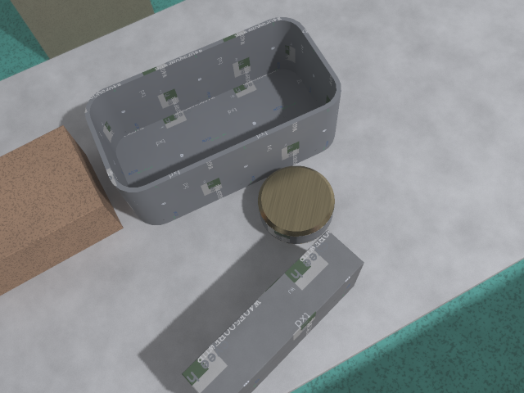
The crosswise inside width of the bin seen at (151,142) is 5.0 inches.
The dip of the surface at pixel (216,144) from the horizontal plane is 0°.
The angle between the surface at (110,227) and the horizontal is 90°.
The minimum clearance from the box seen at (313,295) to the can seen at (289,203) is 0.8 inches.
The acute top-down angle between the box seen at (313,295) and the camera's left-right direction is 44°.
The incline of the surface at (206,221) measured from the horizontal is 0°.
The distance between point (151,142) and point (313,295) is 11.7 inches.
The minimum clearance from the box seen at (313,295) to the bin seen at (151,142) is 4.6 inches.
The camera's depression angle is 66°.
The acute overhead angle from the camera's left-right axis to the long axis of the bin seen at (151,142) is 26°.
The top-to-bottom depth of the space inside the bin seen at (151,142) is 3.5 inches.
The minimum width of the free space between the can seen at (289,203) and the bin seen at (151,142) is 0.4 inches.
